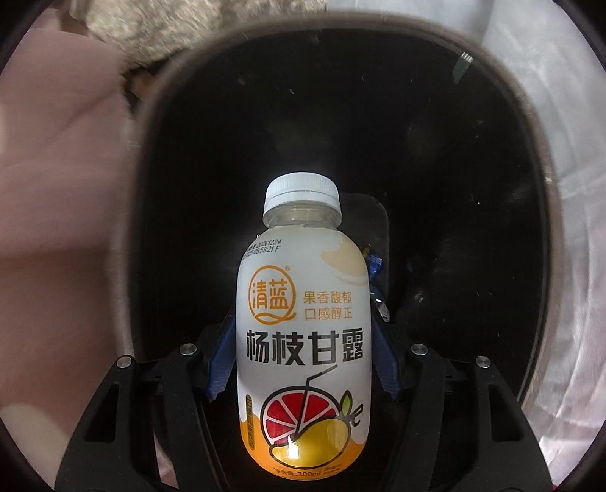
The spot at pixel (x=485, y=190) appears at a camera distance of 15 cm.
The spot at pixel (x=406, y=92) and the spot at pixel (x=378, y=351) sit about 16 cm from each other.
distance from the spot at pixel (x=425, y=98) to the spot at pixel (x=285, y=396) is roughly 19 cm
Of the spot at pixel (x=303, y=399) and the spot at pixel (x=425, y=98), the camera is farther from the spot at pixel (x=425, y=98).
